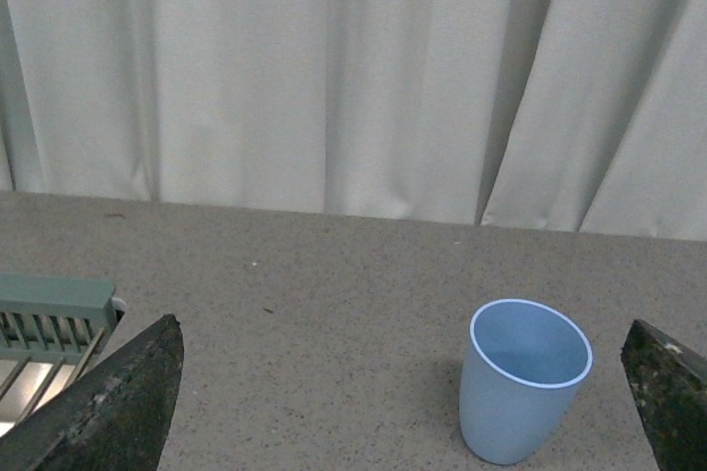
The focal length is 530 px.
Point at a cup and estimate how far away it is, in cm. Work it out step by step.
Pixel: (528, 356)
Edge pixels: (471, 447), (551, 308)
Apparent span = √((551 − 471)² + (447 − 308)²) = 160 px
Physical span ≈ 11.6 cm
Distance from the camera = focal length × physical span / apparent span = 530 × 11.6 / 160 = 38.4 cm
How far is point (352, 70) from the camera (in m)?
0.570
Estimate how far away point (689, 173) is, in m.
0.621
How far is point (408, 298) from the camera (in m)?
0.538
